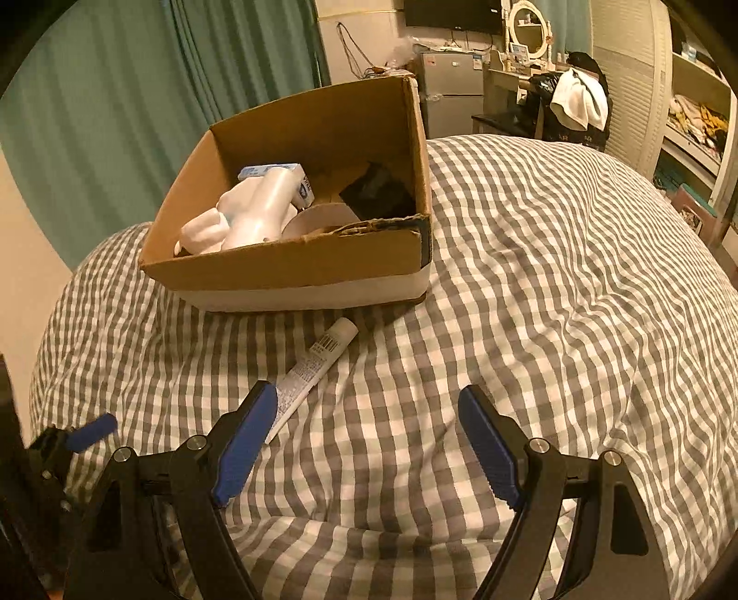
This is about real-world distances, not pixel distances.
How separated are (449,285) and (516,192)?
158mm

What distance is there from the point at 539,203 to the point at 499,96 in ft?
6.336

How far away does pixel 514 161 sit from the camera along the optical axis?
288 mm

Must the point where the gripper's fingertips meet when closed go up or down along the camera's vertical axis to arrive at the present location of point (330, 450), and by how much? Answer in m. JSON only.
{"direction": "down", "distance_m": 0.056}

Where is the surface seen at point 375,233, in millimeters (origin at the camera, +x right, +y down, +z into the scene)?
(3, -38, 138)

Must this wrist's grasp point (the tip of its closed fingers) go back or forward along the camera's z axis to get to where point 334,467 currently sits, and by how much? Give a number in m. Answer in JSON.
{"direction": "forward", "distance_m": 0.035}

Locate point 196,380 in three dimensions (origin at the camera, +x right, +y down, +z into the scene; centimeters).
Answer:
(-15.8, 6.5, 22.0)

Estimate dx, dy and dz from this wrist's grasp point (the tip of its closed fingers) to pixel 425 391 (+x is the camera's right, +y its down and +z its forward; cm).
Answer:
(3.7, 1.8, 5.3)

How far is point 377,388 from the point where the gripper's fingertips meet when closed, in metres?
0.062

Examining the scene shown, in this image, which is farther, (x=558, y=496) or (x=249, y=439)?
(x=249, y=439)

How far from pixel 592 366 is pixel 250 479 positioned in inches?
10.42

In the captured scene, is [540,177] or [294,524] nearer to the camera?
[294,524]

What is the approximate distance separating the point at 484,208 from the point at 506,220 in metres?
0.027

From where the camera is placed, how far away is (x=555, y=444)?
13.2 centimetres

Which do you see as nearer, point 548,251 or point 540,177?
point 548,251

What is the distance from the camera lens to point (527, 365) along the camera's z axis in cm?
16.5

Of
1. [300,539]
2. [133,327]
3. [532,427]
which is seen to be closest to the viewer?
[300,539]

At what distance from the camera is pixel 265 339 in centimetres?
24.1

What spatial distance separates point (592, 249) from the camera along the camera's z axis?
0.239 metres

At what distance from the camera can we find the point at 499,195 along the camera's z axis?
269 millimetres

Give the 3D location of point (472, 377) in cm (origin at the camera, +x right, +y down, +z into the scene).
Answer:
(7.3, 4.8, 18.7)

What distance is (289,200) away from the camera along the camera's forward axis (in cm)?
22.4

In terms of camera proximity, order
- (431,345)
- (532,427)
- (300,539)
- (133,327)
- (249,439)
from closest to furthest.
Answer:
1. (249,439)
2. (300,539)
3. (532,427)
4. (431,345)
5. (133,327)

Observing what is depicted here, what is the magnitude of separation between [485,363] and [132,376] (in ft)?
1.185

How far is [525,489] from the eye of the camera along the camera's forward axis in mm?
56

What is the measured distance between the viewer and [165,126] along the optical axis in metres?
0.991

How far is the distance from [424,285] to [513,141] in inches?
13.04
